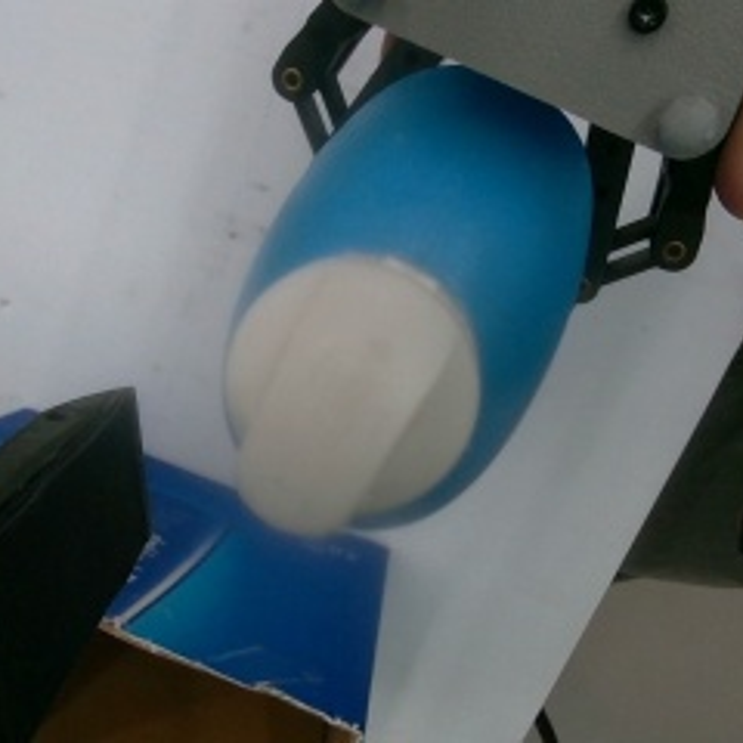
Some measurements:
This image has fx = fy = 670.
What's the actual width across the white cap (mm)?
=> 33 mm
Tell me how far it is between the white cap at (354, 360) and the box at (230, 651). (in mm)
=> 234 mm
Find the depth of the white cap. (in mm)
=> 83 mm
Along the viewing direction, how far away is the box (mm)?
=> 278 mm
